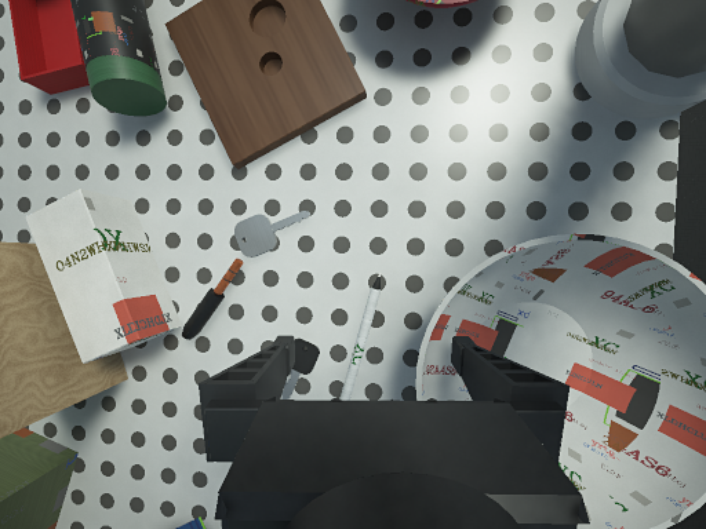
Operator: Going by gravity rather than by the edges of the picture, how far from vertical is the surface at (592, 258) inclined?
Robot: 34 deg
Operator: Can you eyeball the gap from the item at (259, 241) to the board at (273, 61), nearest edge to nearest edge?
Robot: 0.037 m
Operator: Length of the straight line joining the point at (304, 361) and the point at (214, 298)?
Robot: 0.078 m
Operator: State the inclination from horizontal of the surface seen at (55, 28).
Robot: 0 deg
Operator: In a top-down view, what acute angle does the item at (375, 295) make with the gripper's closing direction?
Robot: 75 deg
